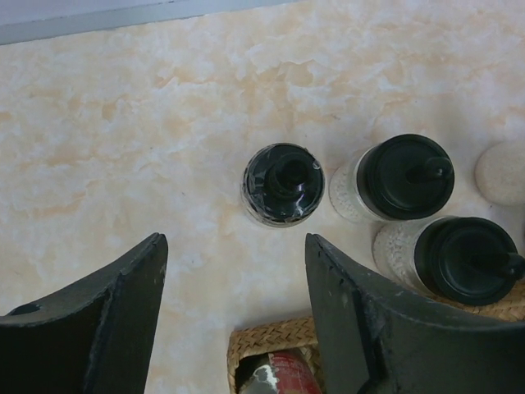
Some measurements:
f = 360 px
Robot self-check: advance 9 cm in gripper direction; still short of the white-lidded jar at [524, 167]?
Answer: yes
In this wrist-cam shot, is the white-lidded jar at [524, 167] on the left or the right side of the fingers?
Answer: right
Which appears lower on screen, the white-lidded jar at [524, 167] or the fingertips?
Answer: the fingertips
